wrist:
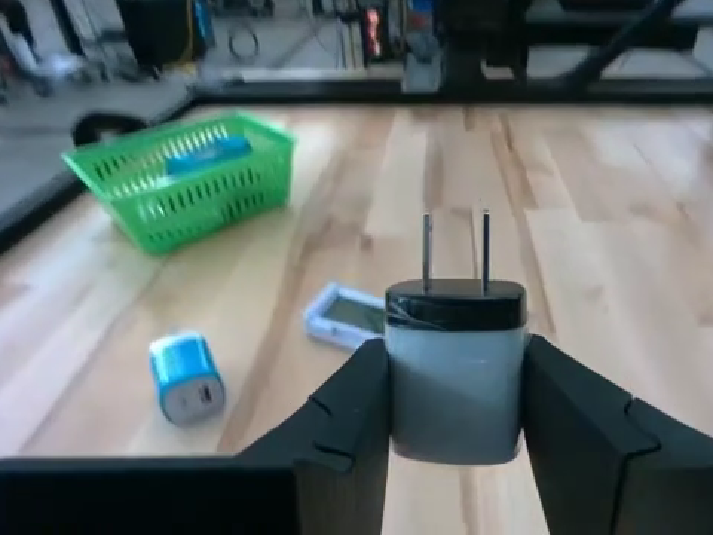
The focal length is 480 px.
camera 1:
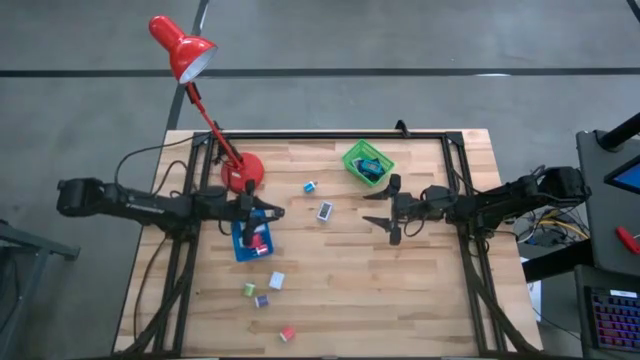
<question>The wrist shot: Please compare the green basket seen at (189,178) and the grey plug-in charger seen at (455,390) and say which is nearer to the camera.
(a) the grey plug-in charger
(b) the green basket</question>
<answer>(a)</answer>
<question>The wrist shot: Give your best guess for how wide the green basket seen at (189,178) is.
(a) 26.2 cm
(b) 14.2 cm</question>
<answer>(b)</answer>
